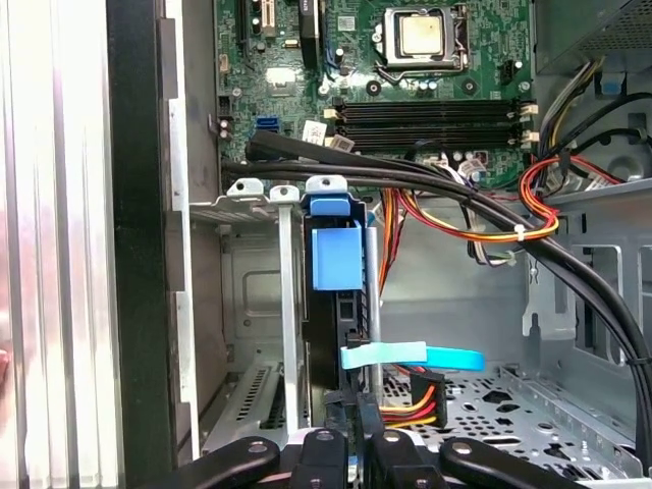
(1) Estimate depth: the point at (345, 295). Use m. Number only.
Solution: 0.176
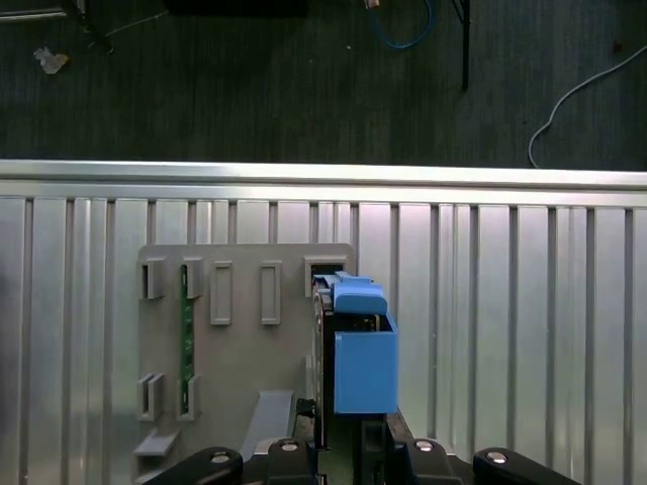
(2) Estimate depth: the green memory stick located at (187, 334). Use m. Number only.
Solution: 0.364
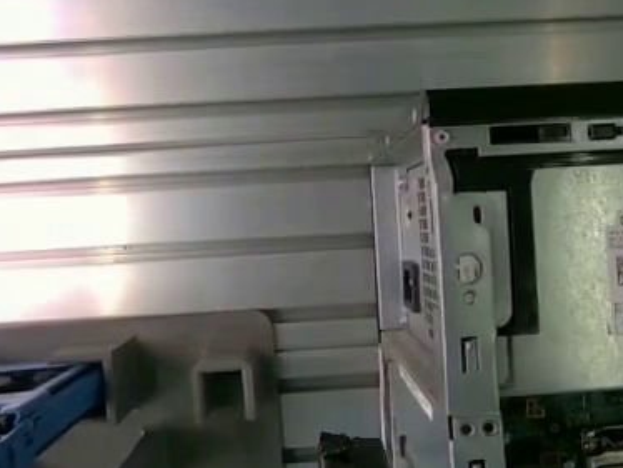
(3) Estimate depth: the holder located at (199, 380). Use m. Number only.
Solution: 0.332
